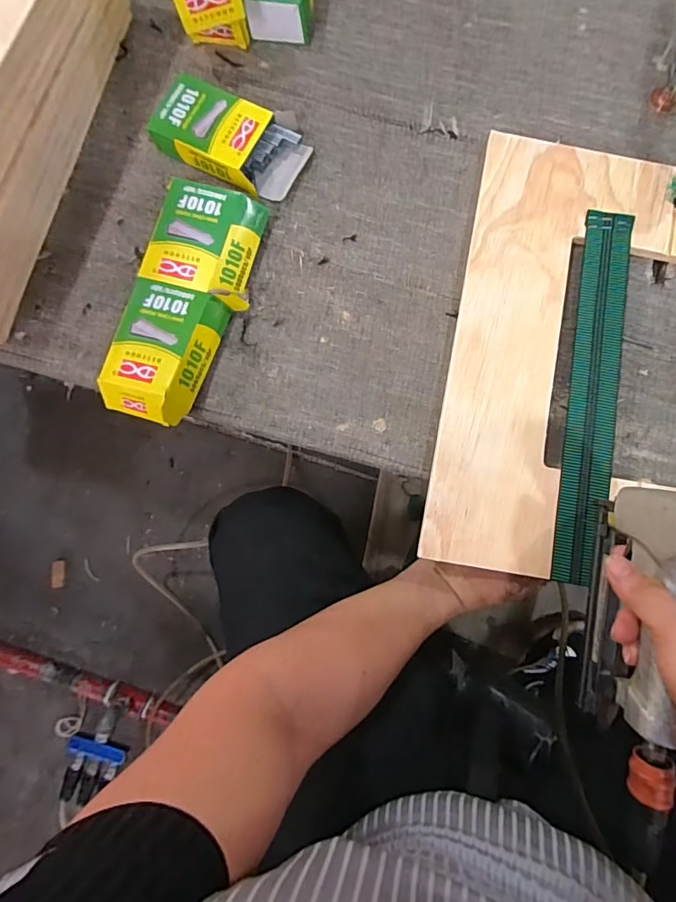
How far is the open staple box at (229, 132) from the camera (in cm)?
52.1
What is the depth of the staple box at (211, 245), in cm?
50.1
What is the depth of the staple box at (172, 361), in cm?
47.6
